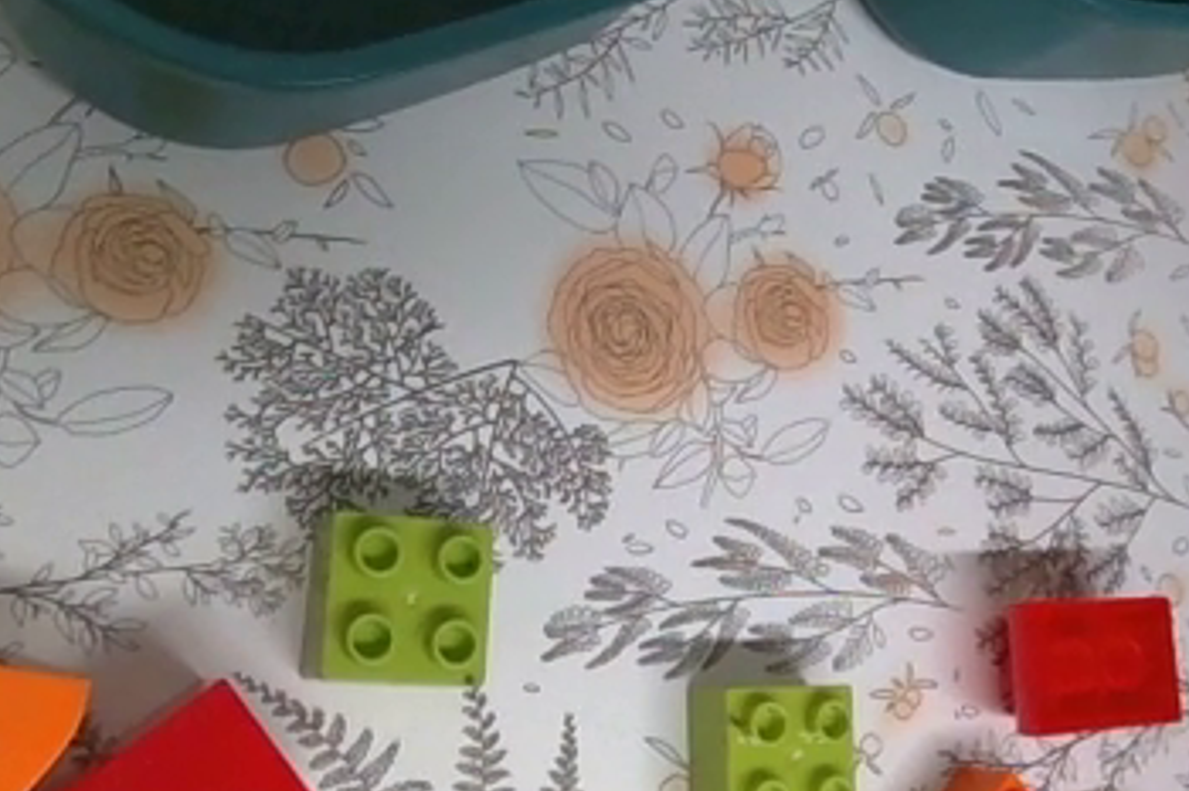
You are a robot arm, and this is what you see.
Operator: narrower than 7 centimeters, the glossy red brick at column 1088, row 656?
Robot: yes
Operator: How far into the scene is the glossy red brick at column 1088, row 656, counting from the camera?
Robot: 32.1 centimeters
